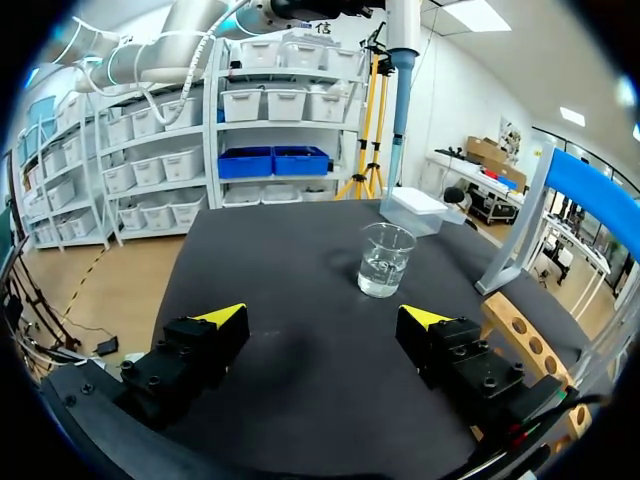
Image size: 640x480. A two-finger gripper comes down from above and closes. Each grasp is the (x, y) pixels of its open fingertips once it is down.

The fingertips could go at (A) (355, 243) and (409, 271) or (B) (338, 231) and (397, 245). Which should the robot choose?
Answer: A

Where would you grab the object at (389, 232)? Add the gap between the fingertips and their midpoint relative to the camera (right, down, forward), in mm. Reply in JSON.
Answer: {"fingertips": [[350, 244], [417, 263]], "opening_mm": 90, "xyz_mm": [76, 26, 260]}

